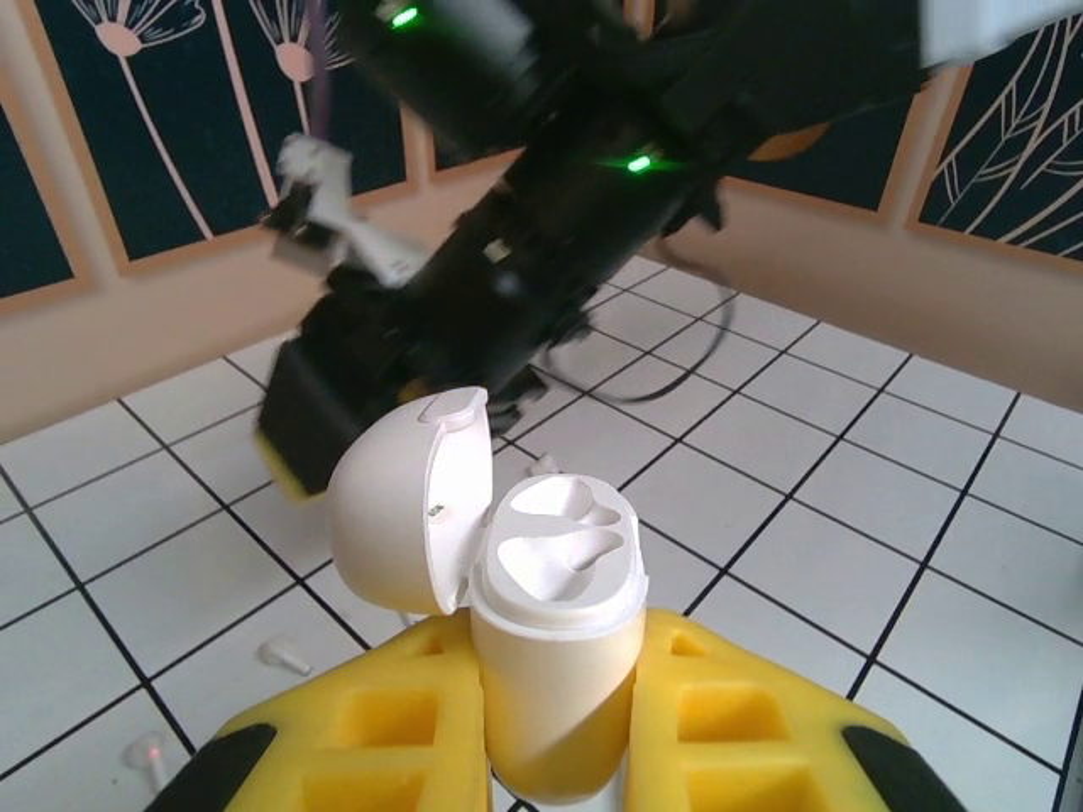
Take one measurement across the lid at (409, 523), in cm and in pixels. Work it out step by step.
Physical span ≈ 2.5 cm
Opposite edges: (409, 403), (409, 613)
Span in pixels = 613 − 403 = 210 px
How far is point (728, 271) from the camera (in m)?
0.86
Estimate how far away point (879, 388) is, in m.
0.64
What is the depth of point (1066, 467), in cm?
54.8
